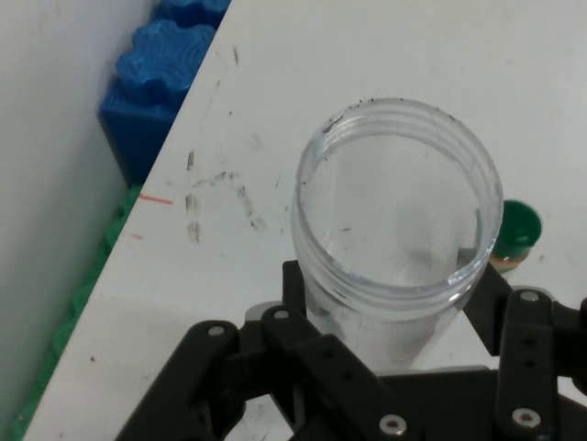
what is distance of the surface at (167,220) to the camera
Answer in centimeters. Roughly 49.0 cm from the viewpoint.
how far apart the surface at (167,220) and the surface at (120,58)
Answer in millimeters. Around 279 mm.
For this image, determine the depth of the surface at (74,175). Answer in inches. Somewhere near 25.4 in.
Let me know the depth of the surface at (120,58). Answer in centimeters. About 66.7 cm from the camera.
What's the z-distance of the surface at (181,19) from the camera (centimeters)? That's 73.4 cm.
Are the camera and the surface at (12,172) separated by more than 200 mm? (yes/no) yes
